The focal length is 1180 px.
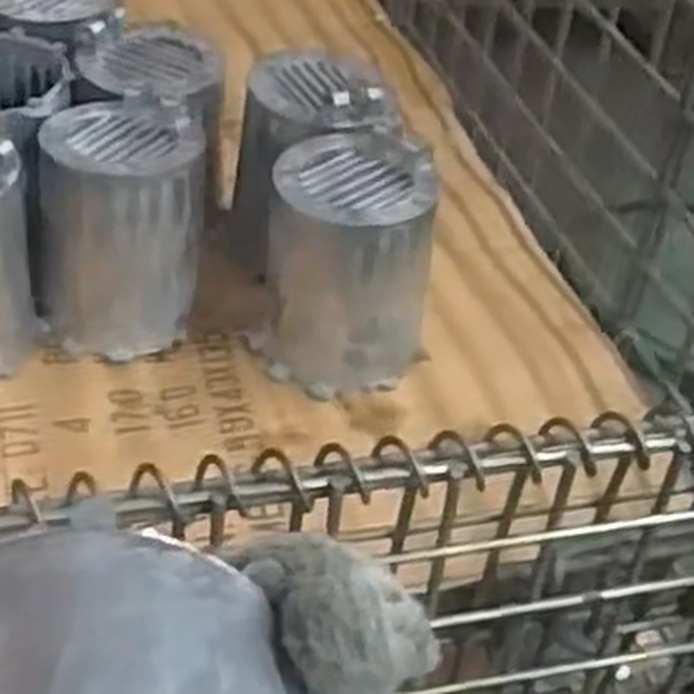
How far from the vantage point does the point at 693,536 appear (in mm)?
565

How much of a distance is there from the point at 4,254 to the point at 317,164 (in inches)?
6.62

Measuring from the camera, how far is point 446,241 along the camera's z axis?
2.456ft

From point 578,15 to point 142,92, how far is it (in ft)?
0.851

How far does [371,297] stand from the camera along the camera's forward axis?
605 mm

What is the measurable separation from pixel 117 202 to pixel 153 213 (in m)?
0.019

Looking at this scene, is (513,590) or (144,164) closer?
(513,590)

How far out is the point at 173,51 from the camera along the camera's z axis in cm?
68.9

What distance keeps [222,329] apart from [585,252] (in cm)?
23.6

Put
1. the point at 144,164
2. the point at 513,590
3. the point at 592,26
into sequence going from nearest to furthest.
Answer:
the point at 513,590 < the point at 144,164 < the point at 592,26

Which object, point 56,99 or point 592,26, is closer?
point 56,99

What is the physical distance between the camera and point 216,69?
0.677 meters

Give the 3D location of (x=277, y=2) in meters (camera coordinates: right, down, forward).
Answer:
(-0.063, -0.307, 1.054)

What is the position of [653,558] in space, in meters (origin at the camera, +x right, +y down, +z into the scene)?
(0.144, 0.100, 0.562)

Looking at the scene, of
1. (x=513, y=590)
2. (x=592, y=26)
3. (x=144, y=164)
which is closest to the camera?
(x=513, y=590)

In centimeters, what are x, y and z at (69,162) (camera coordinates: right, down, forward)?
(-14.3, -9.4, 60.0)

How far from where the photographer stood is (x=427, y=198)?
0.599 metres

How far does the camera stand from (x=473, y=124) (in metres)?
0.869

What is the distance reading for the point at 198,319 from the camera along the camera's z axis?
2.267 feet

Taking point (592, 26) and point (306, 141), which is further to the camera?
point (592, 26)

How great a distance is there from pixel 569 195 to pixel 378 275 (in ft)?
0.704

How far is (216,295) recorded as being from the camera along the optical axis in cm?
70.3
